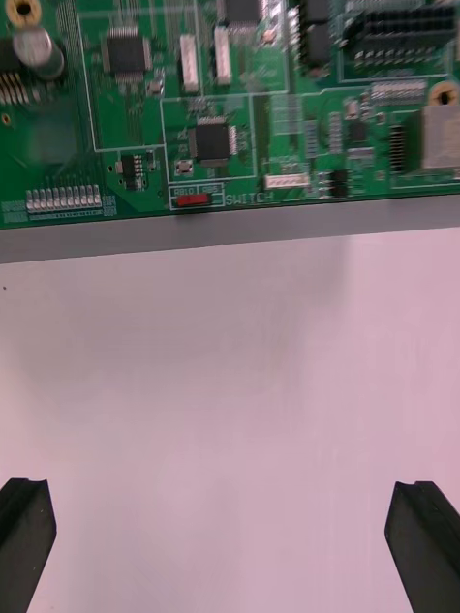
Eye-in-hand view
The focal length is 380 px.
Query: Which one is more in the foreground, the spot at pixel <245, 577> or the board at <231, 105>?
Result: board at <231, 105>
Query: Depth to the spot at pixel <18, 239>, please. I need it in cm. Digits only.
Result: 11.3
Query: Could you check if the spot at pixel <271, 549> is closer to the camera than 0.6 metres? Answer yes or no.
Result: Yes.
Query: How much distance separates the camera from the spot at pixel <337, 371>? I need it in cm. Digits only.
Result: 27.8
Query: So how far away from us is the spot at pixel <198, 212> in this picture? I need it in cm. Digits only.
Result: 11.5
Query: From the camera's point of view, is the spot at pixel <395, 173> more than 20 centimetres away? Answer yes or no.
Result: No.
